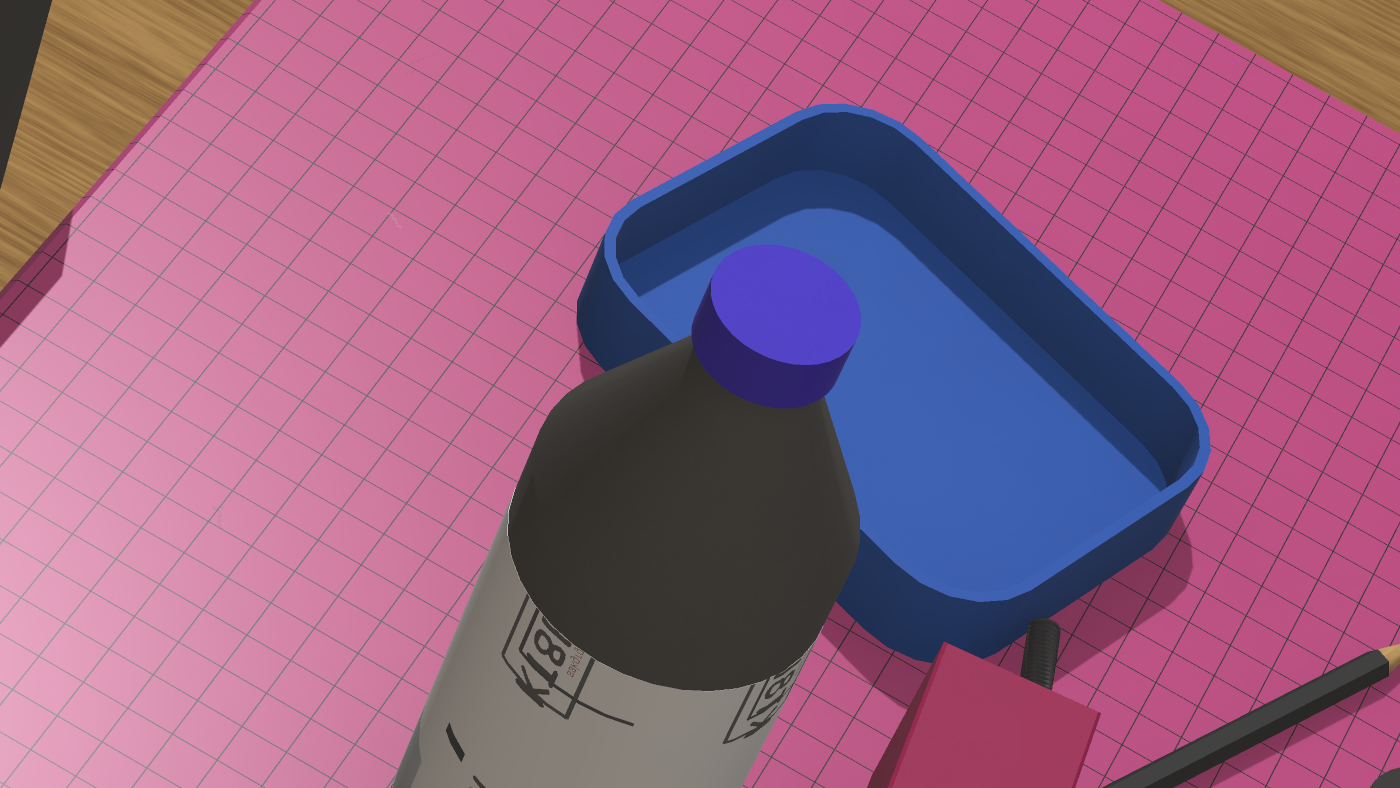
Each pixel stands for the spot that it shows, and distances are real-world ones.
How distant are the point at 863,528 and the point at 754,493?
192 mm

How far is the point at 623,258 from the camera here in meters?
1.192

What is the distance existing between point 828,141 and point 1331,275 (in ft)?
0.466

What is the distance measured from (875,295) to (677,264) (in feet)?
0.168

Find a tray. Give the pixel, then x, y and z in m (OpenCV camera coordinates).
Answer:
(941,379), at (0.059, -0.004, 1.199)

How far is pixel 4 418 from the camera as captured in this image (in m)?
1.110

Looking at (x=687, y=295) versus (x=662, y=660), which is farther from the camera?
(x=687, y=295)

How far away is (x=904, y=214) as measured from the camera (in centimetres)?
123.2

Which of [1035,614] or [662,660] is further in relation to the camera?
[1035,614]

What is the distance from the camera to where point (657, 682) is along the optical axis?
3.157 ft

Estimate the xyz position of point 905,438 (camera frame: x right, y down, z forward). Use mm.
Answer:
(50, 11, 1183)

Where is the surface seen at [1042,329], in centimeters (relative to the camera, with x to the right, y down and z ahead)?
(8.5, -1.6, 121.3)

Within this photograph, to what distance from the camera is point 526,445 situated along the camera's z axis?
3.773 feet

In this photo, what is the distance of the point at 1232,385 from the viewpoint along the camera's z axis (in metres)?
1.232

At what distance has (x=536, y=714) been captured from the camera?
3.219 feet

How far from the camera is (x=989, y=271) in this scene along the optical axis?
1.218m

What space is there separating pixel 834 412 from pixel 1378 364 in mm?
158

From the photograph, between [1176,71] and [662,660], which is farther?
[1176,71]
